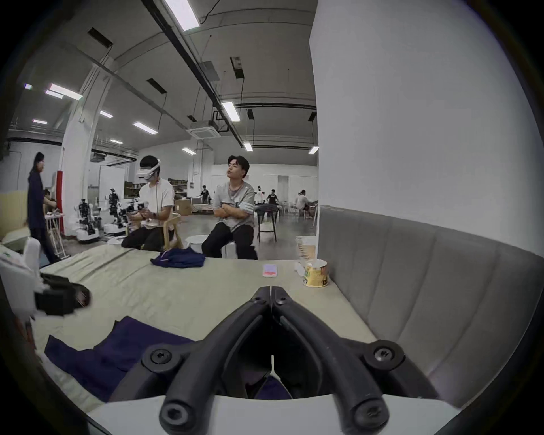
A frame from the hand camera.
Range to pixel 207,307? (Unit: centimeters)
Maybe 52.1 cm.
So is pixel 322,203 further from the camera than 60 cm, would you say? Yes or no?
Yes
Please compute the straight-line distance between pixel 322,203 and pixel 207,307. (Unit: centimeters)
They're about 114.8 cm apart.
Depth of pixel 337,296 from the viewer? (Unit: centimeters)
Roughly 61.8 cm.
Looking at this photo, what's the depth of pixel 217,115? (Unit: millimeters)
4920 mm, roughly.
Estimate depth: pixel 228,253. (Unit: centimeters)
The depth is 145.8 cm.
